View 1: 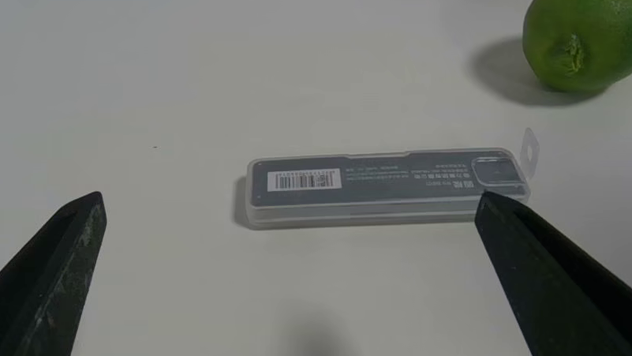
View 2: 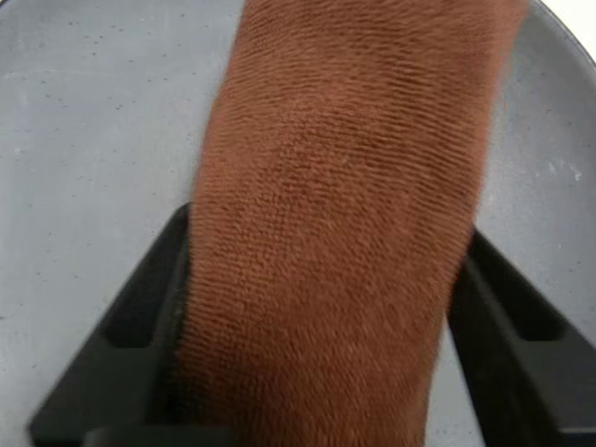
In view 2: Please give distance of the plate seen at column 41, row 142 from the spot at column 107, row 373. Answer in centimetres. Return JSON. {"answer_cm": 10.4}
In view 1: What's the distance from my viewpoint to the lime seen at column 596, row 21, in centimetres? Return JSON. {"answer_cm": 27.3}
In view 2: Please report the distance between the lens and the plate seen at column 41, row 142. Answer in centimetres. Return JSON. {"answer_cm": 14.6}
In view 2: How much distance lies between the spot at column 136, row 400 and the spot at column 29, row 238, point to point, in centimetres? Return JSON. {"answer_cm": 10.2}
